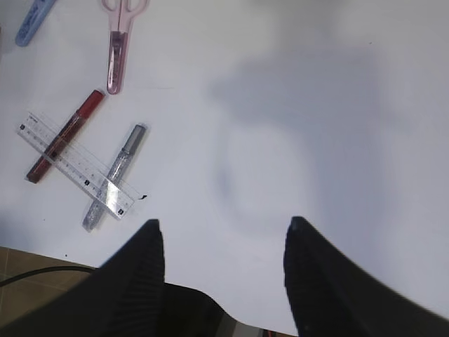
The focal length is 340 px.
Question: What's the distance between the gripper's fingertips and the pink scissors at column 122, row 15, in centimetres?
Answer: The gap from the gripper tips to the pink scissors at column 122, row 15 is around 33.8 cm.

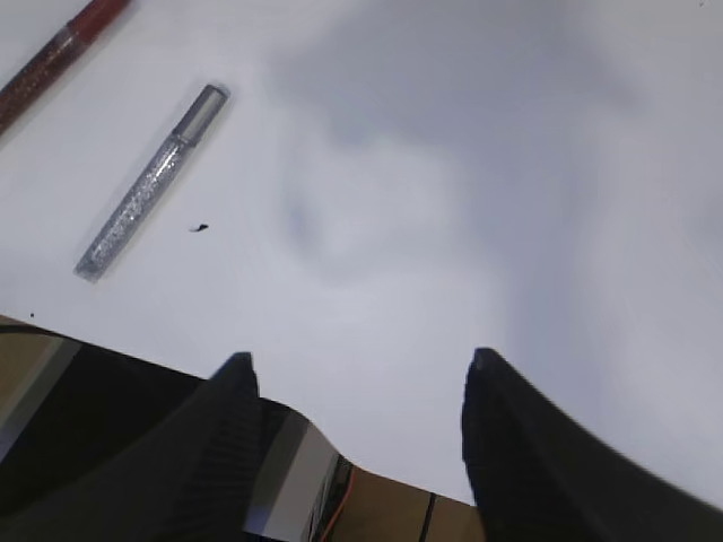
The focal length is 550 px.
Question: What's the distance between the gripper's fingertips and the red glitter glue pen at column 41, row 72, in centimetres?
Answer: The gap from the gripper tips to the red glitter glue pen at column 41, row 72 is around 26.4 cm.

